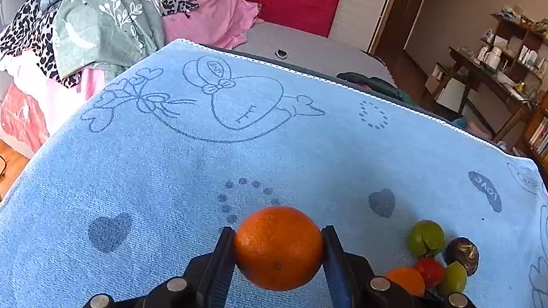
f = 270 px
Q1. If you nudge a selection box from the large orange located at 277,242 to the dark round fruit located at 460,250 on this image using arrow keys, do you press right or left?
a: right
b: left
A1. a: right

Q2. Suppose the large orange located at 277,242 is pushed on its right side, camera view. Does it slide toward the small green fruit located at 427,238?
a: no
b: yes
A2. a: no

